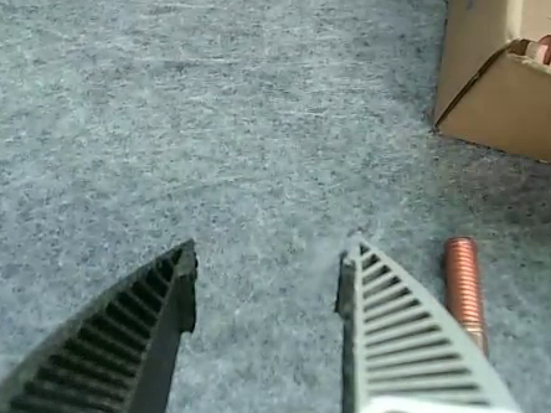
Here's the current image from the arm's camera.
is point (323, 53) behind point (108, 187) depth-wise yep
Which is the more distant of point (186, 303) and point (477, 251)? point (477, 251)
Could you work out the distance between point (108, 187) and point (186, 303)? 7.3 cm
